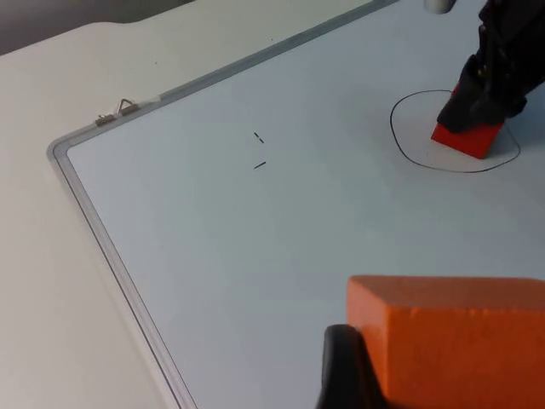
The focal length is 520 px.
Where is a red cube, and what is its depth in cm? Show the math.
Position in the image: (467, 137)
Opposite edges: (436, 141), (493, 140)
Span in pixels = sqrt((493 - 436)^2 + (141 - 140)^2) = 57 px
True span: about 5.0 cm
Depth = focal length * true span / span in pixels = 520 * 5.0 / 57 = 45.6 cm
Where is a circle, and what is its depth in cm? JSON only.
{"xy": [400, 137], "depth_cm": 50.1}
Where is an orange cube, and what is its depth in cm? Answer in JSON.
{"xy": [451, 342], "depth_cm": 9.2}
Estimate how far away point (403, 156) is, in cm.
48.8
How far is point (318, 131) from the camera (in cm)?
50.9
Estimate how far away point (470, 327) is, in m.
0.091
